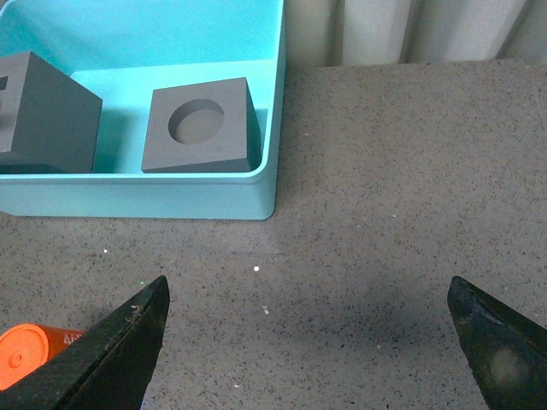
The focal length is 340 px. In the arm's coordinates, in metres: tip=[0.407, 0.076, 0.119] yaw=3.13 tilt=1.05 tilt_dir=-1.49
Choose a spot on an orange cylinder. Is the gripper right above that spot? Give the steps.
Orange cylinder: pixel (29, 345)
Spot straight below the gripper: (322, 360)
Offset right in the image: about -0.195 m
Offset up in the image: about 0.002 m
Image right, in the arm's axes = (cos(yaw), sin(yaw)) = (cos(3.13), sin(3.13)) = (-1.000, 0.012)
Image up, in the arm's axes = (-sin(yaw), cos(yaw)) = (-0.012, -1.000)
Move = offset right * image right + offset up * image up = -0.195 * (-1.000, 0.012) + 0.002 * (-0.012, -1.000) = (0.195, -0.004) m
Target = tip + move = (0.407, 0.076) + (0.195, -0.004) = (0.602, 0.072) m
Length of the move = sqrt(0.195^2 + (-0.004)^2) = 0.195 m
Lined up (within 0.02 m)? 0.195 >= 0.02, so no
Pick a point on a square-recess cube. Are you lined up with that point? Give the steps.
Square-recess cube: pixel (49, 115)
Spot straight below the gripper: (322, 360)
Offset right in the image: about -0.234 m
Offset up in the image: about 0.198 m
Image right, in the arm's axes = (cos(yaw), sin(yaw)) = (cos(3.13), sin(3.13)) = (-1.000, 0.012)
Image up, in the arm's axes = (-sin(yaw), cos(yaw)) = (-0.012, -1.000)
Move = offset right * image right + offset up * image up = -0.234 * (-1.000, 0.012) + 0.198 * (-0.012, -1.000) = (0.232, -0.201) m
Target = tip + move = (0.407, 0.076) + (0.232, -0.201) = (0.639, -0.125) m
Length of the move = sqrt(0.232^2 + (-0.201)^2) = 0.307 m
Lined up (within 0.02 m)? 0.307 >= 0.02, so no
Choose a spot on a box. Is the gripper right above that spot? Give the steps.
Box: pixel (126, 49)
Spot straight below the gripper: (322, 360)
Offset right in the image: about -0.224 m
Offset up in the image: about 0.358 m
Image right, in the arm's axes = (cos(yaw), sin(yaw)) = (cos(3.13), sin(3.13)) = (-1.000, 0.012)
Image up, in the arm's axes = (-sin(yaw), cos(yaw)) = (-0.012, -1.000)
Move = offset right * image right + offset up * image up = -0.224 * (-1.000, 0.012) + 0.358 * (-0.012, -1.000) = (0.220, -0.361) m
Target = tip + move = (0.407, 0.076) + (0.220, -0.361) = (0.627, -0.285) m
Length of the move = sqrt(0.220^2 + (-0.361)^2) = 0.423 m
Lined up (within 0.02 m)? 0.423 >= 0.02, so no
